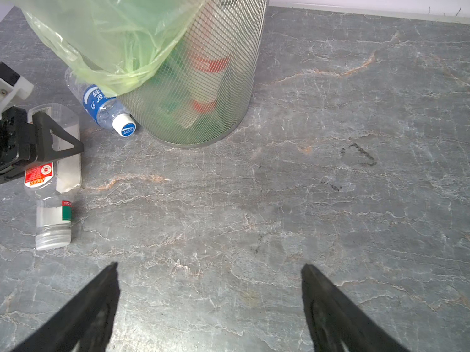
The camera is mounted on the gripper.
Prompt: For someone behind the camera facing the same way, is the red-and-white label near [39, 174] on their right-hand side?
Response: No.

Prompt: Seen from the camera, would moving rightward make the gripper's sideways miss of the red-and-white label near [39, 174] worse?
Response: Yes.

